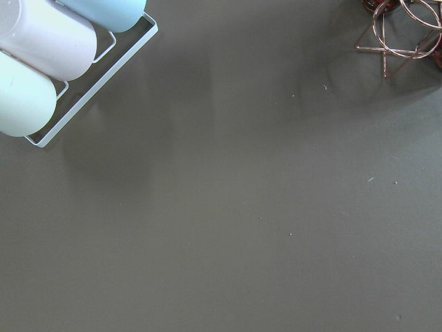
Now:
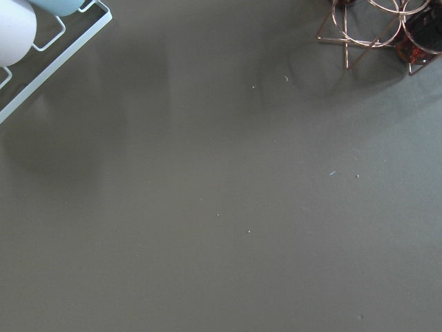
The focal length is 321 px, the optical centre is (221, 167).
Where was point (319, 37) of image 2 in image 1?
[358, 47]
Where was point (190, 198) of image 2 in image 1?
[233, 202]
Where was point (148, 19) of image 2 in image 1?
[193, 31]
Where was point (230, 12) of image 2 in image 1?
[270, 22]
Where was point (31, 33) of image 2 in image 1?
[92, 50]
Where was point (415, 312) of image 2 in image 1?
out of view
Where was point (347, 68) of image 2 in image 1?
[385, 77]
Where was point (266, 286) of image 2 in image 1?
[306, 286]
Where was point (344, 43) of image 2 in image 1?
[382, 52]
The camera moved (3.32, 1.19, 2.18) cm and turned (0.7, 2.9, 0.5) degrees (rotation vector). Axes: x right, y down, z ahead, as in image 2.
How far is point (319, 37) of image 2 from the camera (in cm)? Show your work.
Match in image 1: (358, 47)
Lens distortion: small
With the camera's turn undone = (358, 47) rotated by (-0.7, -2.9, -0.5) degrees = (338, 53)
Parallax in x = 338 − 319 = 19 px
Pixels from centre = 338 − 221 = 117 px
Depth = (focal length × move right − pixels from centre × move ahead) / parallax = (321 × 3.32 − 117 × 2.18) / 19 = (1065.72 − 255.06) / 19 = 810.66 / 19 = 42.7 cm
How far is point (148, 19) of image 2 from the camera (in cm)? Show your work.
Match in image 1: (193, 31)
Lens distortion: small
With the camera's turn undone = (193, 31) rotated by (-0.7, -2.9, -0.5) degrees = (176, 35)
Parallax in x = 176 − 148 = 28 px
Pixels from centre = 176 − 221 = -45 px
Depth = (focal length × move right − pixels from centre × move ahead) / parallax = (321 × 3.32 − (-45) × 2.18) / 28 = (1065.72 − (-98.1)) / 28 = 1163.82 / 28 = 41.6 cm
